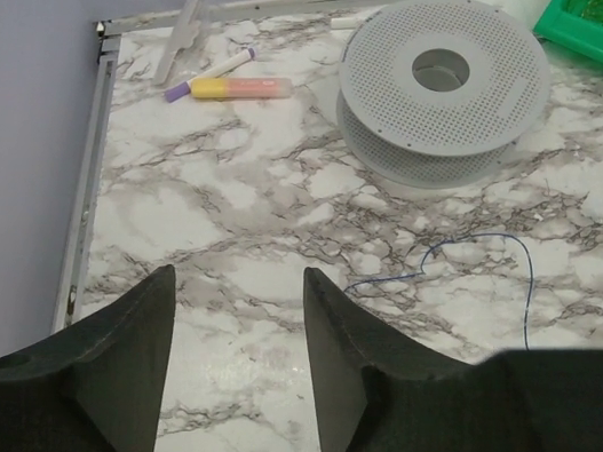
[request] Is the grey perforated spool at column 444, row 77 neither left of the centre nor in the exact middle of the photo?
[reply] yes
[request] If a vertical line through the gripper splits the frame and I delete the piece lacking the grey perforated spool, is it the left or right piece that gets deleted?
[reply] left
